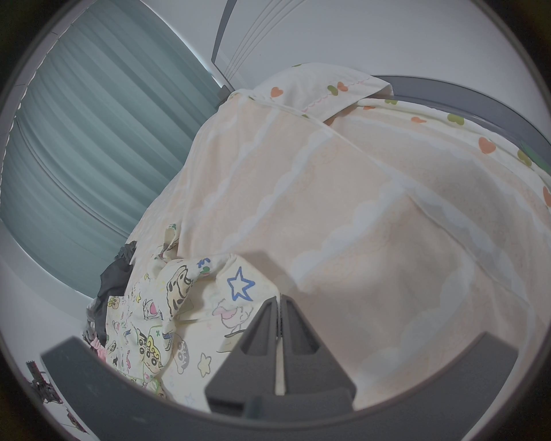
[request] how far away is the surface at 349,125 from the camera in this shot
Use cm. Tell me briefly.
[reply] The surface at 349,125 has a depth from the camera of 17.7cm.
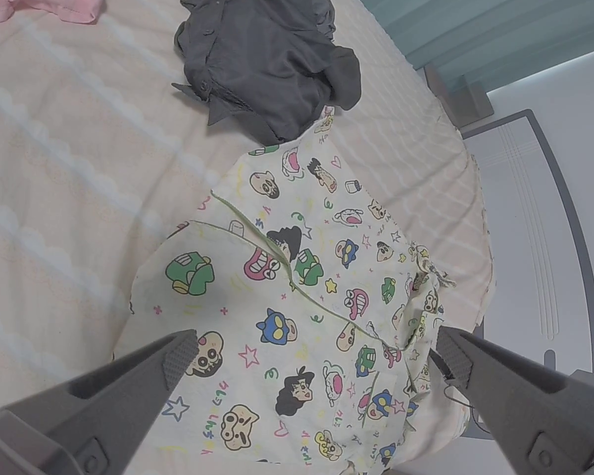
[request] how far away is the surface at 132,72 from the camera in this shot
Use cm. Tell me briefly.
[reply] The surface at 132,72 has a depth from the camera of 21.8cm.
